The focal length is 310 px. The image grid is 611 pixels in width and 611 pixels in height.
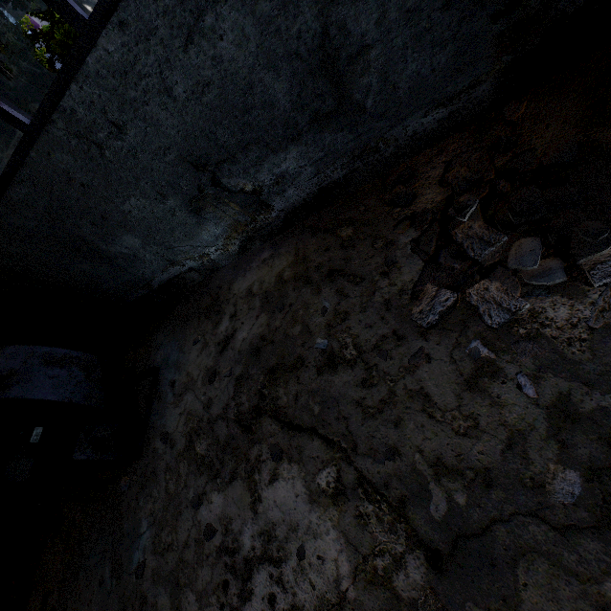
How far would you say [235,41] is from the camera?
8.21 ft

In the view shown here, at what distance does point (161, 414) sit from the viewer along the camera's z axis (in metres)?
4.49

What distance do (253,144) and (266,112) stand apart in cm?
36

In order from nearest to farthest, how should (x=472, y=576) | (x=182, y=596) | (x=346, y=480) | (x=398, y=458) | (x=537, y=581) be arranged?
(x=537, y=581) < (x=472, y=576) < (x=398, y=458) < (x=346, y=480) < (x=182, y=596)

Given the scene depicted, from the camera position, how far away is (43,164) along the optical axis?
338 cm

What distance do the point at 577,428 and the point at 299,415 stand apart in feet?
6.87

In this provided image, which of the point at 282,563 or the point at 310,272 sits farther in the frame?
the point at 310,272

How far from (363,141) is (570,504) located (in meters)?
3.37

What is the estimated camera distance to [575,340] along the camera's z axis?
6.47ft

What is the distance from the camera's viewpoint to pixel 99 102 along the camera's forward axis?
2.87 meters

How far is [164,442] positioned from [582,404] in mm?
4429

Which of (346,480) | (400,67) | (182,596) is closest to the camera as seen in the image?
(346,480)

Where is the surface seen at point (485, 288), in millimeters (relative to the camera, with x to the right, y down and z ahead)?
(1366, -128, 2335)

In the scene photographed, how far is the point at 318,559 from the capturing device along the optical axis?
2.39 m

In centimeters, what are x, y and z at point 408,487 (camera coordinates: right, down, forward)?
(74, 132, 221)

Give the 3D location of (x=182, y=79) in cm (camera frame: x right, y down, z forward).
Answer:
(-110, -201, 273)

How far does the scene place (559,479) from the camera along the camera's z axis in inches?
68.6

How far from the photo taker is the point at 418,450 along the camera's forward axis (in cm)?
227

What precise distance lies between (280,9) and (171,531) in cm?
511

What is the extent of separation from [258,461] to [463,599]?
1929mm

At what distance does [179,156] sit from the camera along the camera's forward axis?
3.35 meters

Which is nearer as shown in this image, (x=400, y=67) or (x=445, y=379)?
(x=445, y=379)

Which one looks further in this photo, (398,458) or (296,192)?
(296,192)
